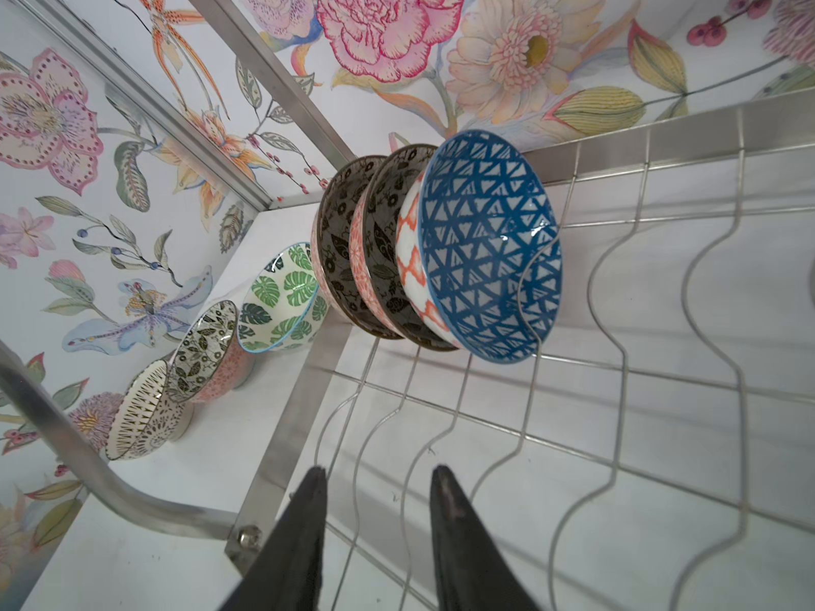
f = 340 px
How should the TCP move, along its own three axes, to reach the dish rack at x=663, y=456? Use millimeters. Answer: It's 136 mm to the right, 50 mm down and 51 mm forward.
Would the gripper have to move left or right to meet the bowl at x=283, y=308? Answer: That's left.
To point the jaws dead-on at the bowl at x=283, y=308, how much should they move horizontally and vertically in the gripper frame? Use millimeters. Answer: Aligning the claw with the bowl at x=283, y=308 in the end effector's frame takes 113 mm to the left and 109 mm down.
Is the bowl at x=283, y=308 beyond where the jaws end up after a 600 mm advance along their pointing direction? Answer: no
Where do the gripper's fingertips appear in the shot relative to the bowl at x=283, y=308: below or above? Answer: The gripper's fingertips appear below the bowl at x=283, y=308 in the shot.
